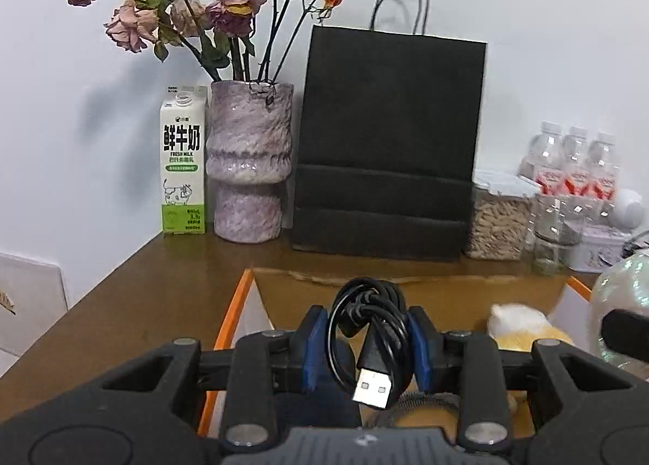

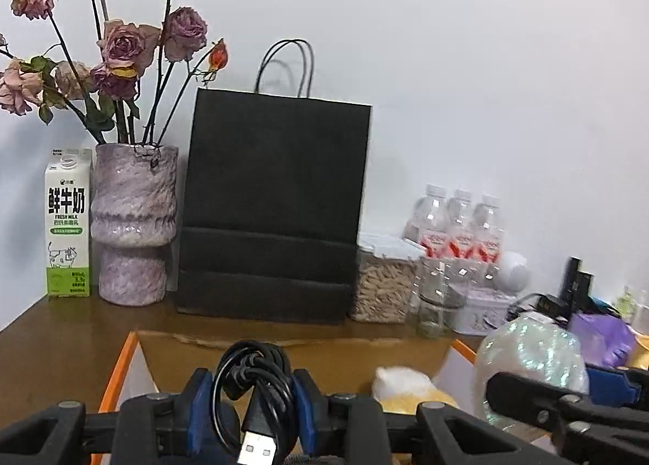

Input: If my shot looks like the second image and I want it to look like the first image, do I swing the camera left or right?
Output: Left
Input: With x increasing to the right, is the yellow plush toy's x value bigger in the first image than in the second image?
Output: Yes
